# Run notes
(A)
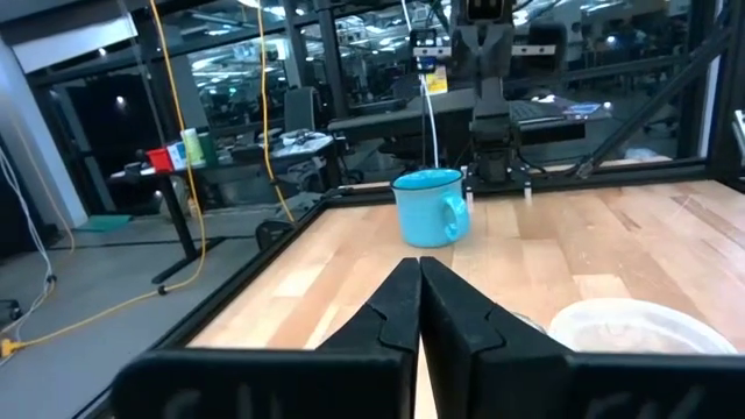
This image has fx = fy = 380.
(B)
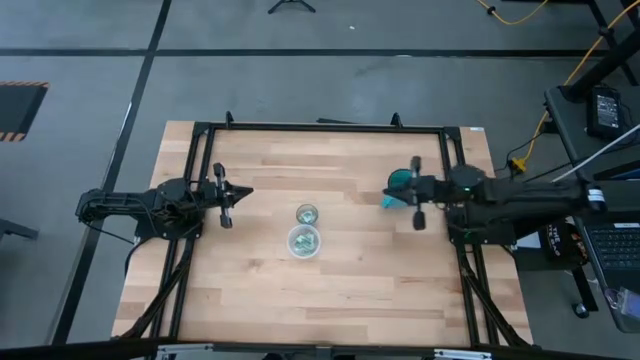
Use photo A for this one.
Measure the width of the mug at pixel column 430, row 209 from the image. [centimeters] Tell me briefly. Approximately 10.0 centimeters.
